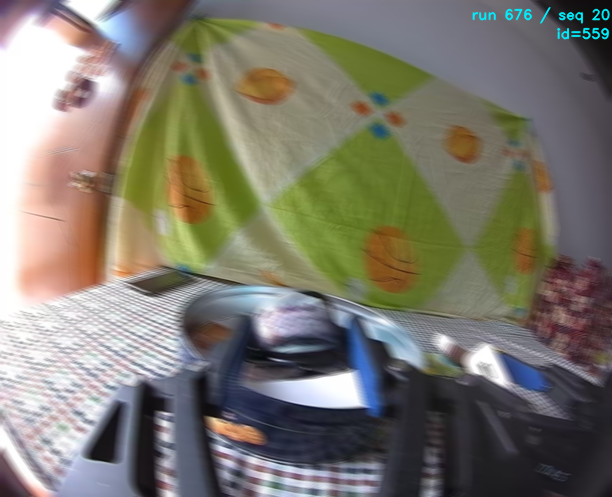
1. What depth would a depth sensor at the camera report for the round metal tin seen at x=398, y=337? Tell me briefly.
Estimated at 26.7cm.
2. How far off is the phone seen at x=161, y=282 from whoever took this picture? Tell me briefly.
Close to 41.6cm.
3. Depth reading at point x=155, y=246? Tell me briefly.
53.0cm.
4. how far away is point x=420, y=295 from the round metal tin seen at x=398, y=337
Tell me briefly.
Around 34.1cm, point to point.
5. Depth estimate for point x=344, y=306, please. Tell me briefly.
Maybe 35.1cm.
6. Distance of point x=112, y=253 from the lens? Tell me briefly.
About 47.7cm from the camera.
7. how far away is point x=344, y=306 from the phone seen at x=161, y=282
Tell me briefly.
Looks like 35.7cm.
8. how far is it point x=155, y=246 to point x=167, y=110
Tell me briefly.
It comes to 37.2cm.
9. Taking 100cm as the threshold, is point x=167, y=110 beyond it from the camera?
no
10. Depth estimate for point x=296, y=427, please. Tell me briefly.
11.8cm.
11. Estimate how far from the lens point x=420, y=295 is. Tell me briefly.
That's 54.9cm.
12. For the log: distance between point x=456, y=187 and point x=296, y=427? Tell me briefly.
That's roughly 64.1cm.
